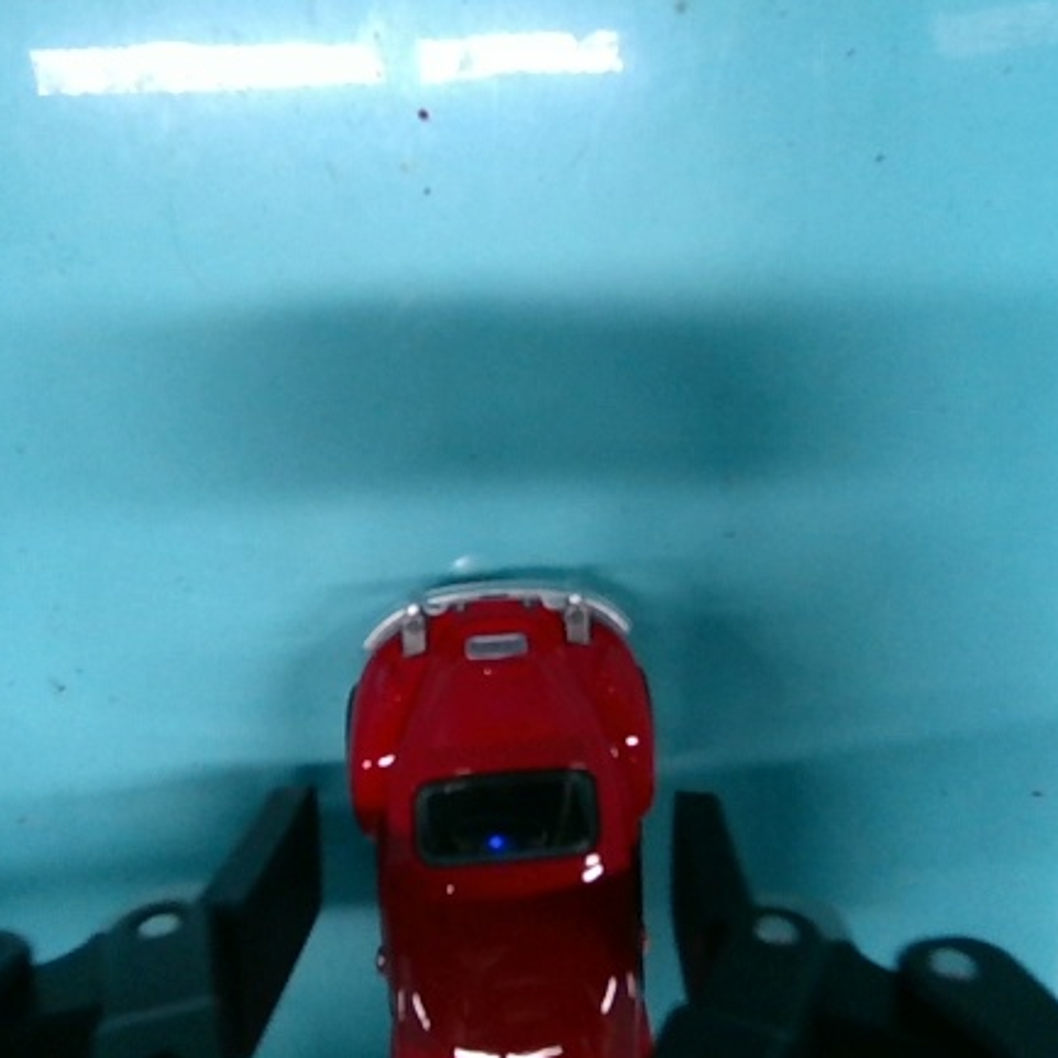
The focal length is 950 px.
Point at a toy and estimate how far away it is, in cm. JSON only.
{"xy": [502, 814], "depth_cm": 12.5}
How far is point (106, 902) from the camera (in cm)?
16.4
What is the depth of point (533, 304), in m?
0.142
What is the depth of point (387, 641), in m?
0.143
